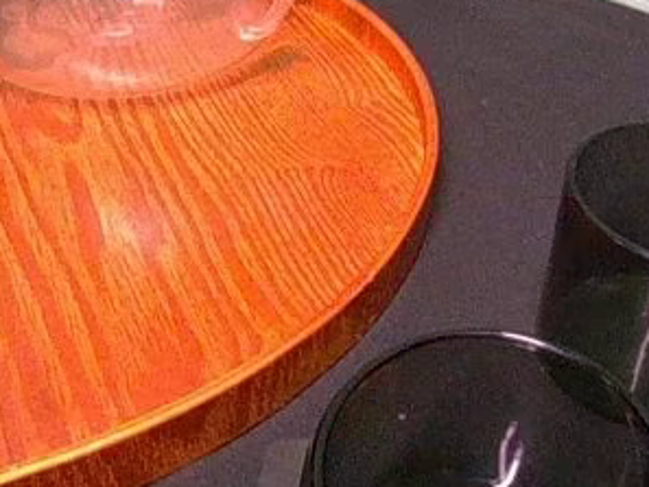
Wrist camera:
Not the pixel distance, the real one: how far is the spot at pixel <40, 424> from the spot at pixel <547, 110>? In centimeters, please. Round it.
23 centimeters
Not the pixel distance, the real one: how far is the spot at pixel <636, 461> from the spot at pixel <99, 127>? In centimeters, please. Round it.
24 centimeters
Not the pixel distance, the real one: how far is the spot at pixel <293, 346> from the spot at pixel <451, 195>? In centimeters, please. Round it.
11 centimeters
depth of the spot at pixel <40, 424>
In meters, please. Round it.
0.23 meters
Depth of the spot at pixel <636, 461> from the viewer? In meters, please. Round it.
0.17 meters
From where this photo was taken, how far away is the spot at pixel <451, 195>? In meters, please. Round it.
0.31 meters
